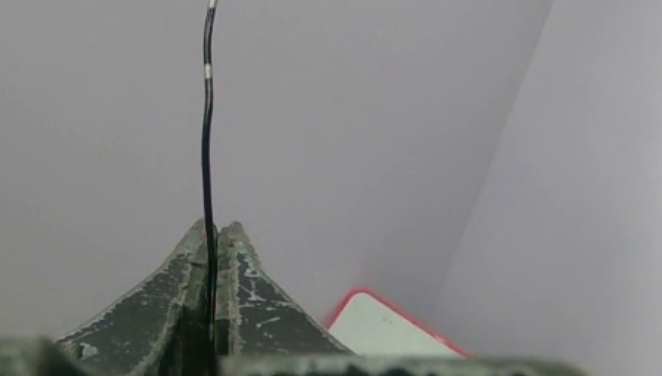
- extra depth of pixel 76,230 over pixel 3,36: 12.6 cm
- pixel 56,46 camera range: 56.7 cm
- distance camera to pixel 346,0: 75.7 cm
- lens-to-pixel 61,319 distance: 69.4 cm
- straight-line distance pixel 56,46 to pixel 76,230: 20.2 cm
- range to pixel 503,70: 97.2 cm
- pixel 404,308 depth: 108.4 cm
